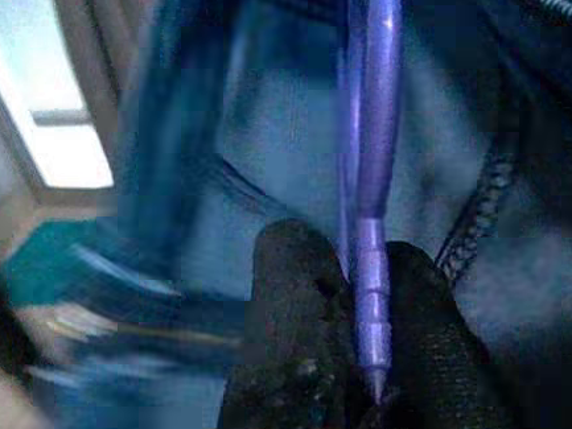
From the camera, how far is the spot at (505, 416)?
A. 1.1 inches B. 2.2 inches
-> B
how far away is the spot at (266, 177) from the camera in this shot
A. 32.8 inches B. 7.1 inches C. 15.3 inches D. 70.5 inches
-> B
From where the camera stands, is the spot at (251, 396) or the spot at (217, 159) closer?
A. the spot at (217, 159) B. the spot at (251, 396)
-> B
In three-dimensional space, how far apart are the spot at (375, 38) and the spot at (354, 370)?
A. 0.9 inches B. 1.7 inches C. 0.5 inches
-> B
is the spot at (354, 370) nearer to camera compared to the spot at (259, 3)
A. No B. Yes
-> B
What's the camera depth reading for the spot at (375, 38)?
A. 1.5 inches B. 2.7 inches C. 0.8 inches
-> B
